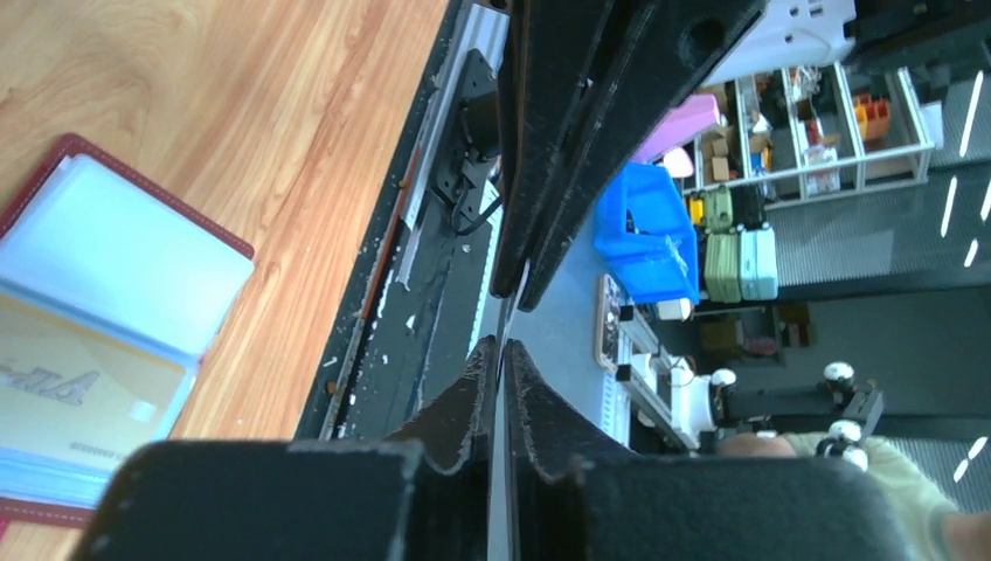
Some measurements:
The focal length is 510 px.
**Relative to where the hand is now, is the gold card left or right?
A. left
B. right**
A

**my fingertips and the red cover at (74,145): how far apart?
A. 23.2 cm
B. 16.3 cm**
A

**How far should I advance the hand so its fingertips are level with the gold card?
A. 2.3 cm
B. 0.3 cm
C. 0.6 cm
D. 1.2 cm**
A

